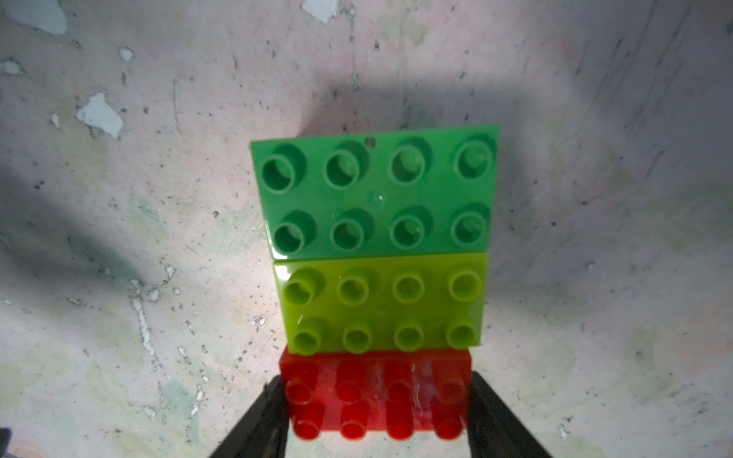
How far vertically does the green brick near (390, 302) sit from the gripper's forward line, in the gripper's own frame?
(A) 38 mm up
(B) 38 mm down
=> A
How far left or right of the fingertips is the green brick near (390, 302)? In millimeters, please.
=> 6 mm right.
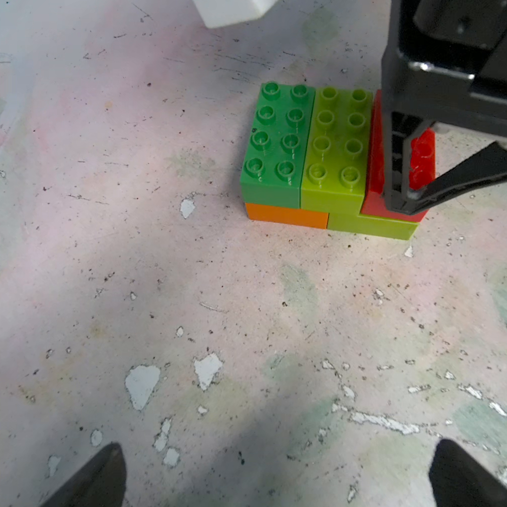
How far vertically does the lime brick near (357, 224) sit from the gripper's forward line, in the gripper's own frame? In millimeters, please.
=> 18 mm up.
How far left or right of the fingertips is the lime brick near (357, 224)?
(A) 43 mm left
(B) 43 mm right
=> B
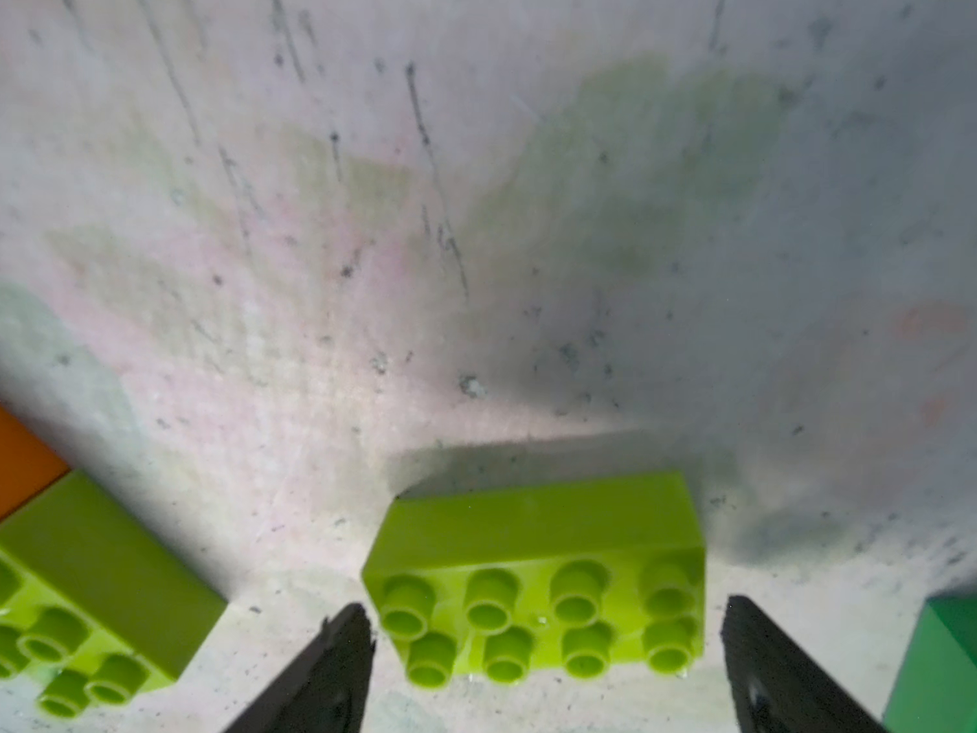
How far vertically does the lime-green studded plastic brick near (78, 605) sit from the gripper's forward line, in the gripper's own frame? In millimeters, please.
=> 7 mm up.
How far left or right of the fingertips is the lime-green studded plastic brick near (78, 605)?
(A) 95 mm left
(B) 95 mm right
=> A
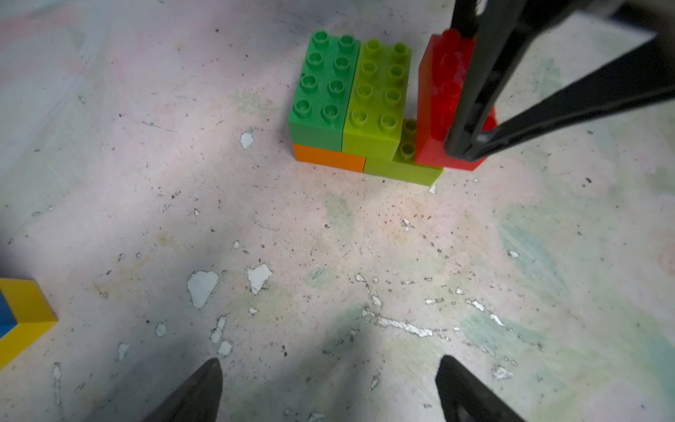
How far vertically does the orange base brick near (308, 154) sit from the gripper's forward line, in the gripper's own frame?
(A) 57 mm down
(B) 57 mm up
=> B
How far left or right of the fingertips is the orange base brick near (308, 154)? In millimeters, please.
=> 15 mm left.
